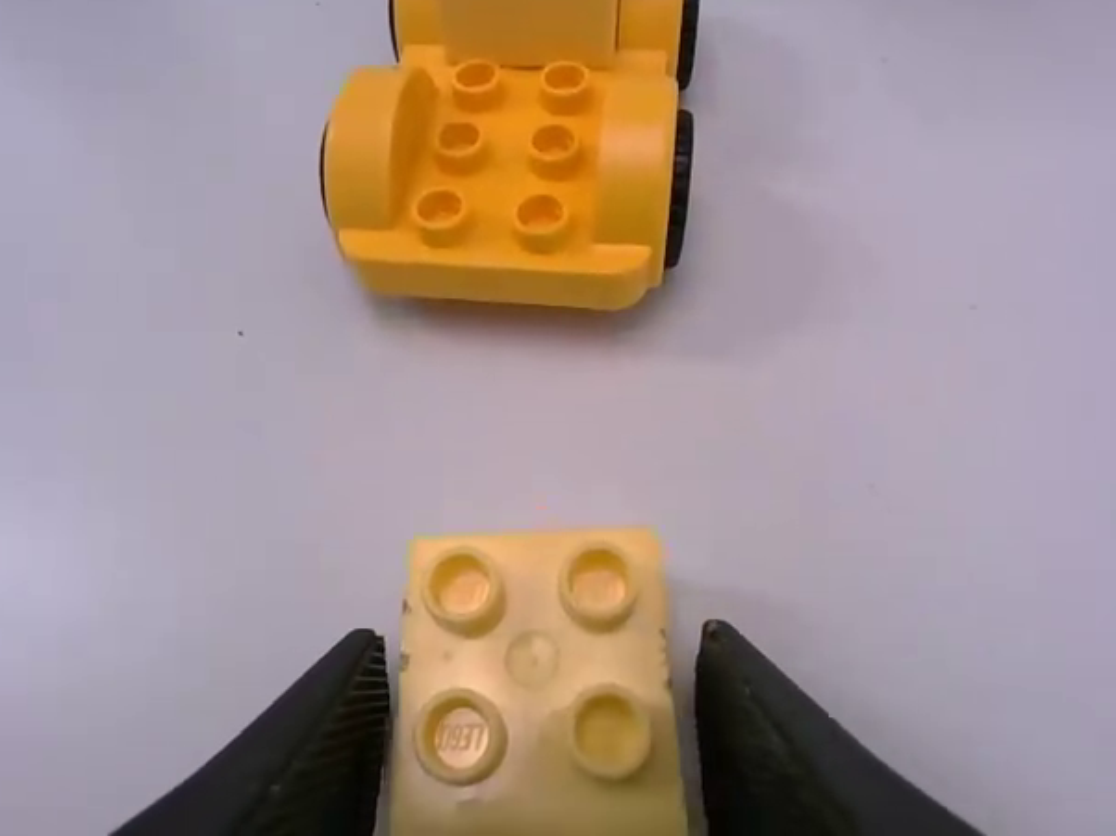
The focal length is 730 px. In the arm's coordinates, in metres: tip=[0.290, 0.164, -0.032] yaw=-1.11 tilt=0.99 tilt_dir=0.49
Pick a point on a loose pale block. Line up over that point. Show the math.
Loose pale block: pixel (532, 679)
Where the gripper would land: (539, 666)
Gap right in the image ~ -0.001 m
Gap up in the image ~ -0.004 m
Image right, in the arm's axes = (cos(yaw), sin(yaw)) = (cos(-1.11), sin(-1.11)) = (0.445, -0.896)
Image up, in the arm's axes = (-sin(yaw), cos(yaw)) = (0.896, 0.445)
Move = gap right * image right + gap up * image up = -0.001 * (0.445, -0.896) + (-0.004) * (0.896, 0.445) = (-0.004, -0.001) m
New position = tip + move = (0.290, 0.164) + (-0.004, -0.001) = (0.286, 0.163) m
Distance to move = sqrt((-0.004)**2 + (-0.001)**2) = 0.004 m
Already lined up (within 0.02 m)? 0.004 < 0.02, so yes
